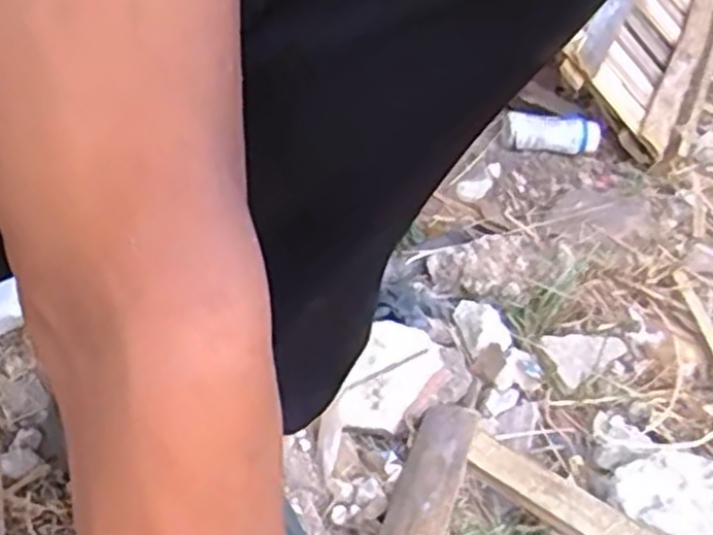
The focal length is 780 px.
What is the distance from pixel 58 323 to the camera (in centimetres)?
20.5

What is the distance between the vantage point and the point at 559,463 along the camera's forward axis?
1.722 feet

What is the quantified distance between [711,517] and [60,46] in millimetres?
445

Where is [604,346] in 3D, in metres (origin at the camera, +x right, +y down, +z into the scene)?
(0.182, 0.060, 0.593)

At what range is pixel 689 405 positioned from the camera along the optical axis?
56.1 centimetres

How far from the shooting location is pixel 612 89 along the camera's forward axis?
0.790 m

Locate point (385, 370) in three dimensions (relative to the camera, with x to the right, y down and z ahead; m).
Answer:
(0.019, 0.073, 0.547)

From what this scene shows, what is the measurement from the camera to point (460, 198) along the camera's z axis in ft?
2.341

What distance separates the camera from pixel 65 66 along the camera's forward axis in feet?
0.534

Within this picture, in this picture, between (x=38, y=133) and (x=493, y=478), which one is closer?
(x=38, y=133)

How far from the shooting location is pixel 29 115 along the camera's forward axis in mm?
169

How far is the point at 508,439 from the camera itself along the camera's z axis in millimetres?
532

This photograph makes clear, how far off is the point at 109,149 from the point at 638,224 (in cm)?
58.2

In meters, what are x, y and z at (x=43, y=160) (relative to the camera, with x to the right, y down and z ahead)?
(-0.071, -0.024, 0.175)

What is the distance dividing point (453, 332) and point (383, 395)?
8.4cm

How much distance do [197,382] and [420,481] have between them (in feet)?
1.038

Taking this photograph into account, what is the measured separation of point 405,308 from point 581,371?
134mm

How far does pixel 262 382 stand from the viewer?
20.7 cm

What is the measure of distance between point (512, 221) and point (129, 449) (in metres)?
0.521
